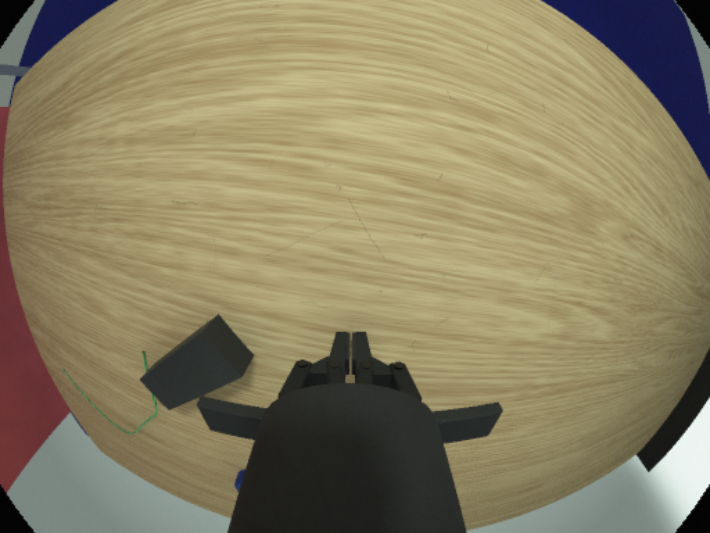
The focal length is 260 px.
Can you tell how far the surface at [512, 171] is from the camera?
Roughly 12.0 cm.
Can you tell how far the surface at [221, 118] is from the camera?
Roughly 11.4 cm.
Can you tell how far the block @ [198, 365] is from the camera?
Roughly 13.8 cm.
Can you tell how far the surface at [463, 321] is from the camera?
Roughly 15.0 cm.
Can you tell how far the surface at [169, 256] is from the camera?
Roughly 13.9 cm.
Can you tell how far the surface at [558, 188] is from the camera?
Roughly 12.1 cm.
